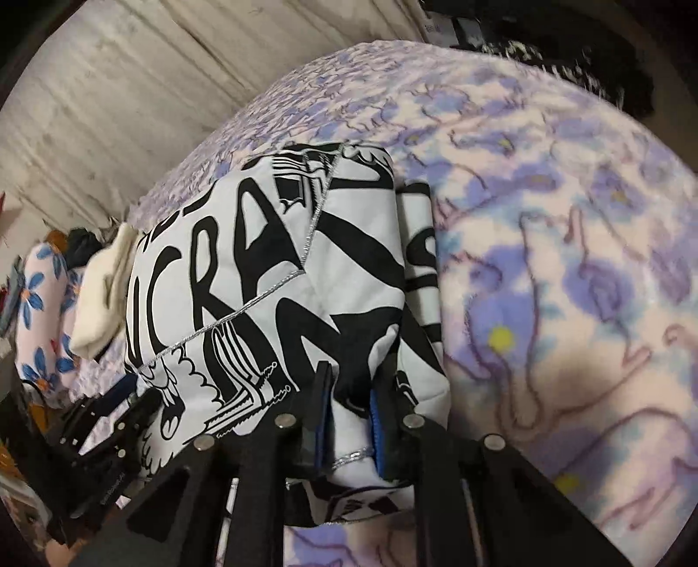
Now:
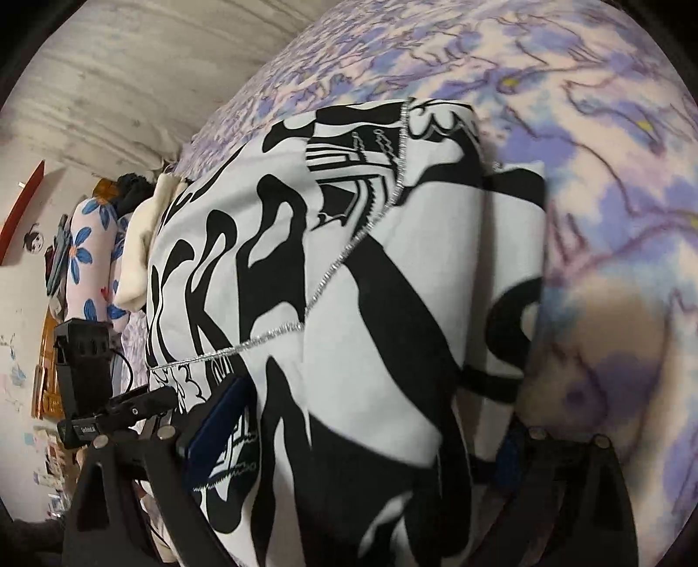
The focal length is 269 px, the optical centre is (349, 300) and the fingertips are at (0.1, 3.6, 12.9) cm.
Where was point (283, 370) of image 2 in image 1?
[298, 302]
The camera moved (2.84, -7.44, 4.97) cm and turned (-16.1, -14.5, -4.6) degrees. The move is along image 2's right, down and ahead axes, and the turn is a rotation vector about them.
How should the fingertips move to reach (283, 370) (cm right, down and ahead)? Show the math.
Match in image 1: (298, 302)
Lens distortion: small
Without the rotation = (298, 302) rotated by (16.1, 14.5, 4.6) degrees = (370, 223)
Shift in y = 223 - 370 = -147 px
Pixels from centre = 223 - 300 = -77 px
Depth = (focal length × move down - pixels from centre × move ahead) / shift = (269 × (-7.44) - (-77) × 4.97) / (-147) = (-2001.36 - (-382.69)) / (-147) = -1618.67 / (-147) = 11.0 cm
Right of the camera ≈ -2.8 cm
Down from the camera ≈ 3.0 cm
Offset = (right, down, depth) - fingertips = (-2.8, 3.0, 11.0) - (0.1, 3.6, 12.9) = (-2.9, -0.6, -1.9) cm
Between the fingers? maybe
